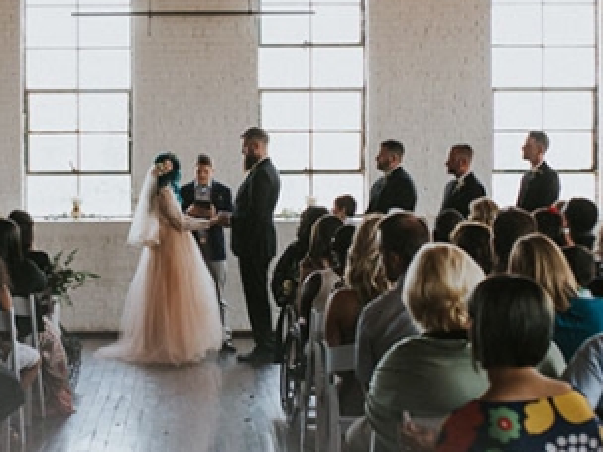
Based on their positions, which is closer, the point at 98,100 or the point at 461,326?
the point at 461,326

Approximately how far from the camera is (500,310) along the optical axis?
11.2 ft

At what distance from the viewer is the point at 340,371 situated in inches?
234

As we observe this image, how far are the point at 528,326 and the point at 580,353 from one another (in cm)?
90

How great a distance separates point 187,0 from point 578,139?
3.85 m

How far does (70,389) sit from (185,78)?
15.9ft

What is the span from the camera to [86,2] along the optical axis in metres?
13.0

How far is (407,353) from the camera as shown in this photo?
428 centimetres

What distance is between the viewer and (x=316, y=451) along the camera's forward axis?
23.0ft

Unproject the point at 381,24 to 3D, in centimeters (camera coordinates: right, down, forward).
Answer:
(72, -183, 1322)

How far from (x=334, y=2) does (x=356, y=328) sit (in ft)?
24.8

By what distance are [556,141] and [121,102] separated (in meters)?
4.05

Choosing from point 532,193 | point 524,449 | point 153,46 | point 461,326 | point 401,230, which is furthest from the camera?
point 153,46

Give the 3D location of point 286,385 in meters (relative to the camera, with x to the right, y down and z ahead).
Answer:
(-0.09, 0.93, 8.44)

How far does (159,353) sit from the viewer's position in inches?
428

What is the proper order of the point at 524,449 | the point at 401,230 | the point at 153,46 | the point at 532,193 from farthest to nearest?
the point at 153,46
the point at 532,193
the point at 401,230
the point at 524,449

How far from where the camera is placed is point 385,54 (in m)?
13.2

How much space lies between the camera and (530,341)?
3418 mm

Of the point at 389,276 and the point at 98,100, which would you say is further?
the point at 98,100

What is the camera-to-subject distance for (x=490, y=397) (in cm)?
345

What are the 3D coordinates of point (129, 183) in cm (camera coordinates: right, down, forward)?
(-156, -39, 1308)

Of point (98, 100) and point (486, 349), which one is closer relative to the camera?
point (486, 349)

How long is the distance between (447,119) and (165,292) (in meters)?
3.63
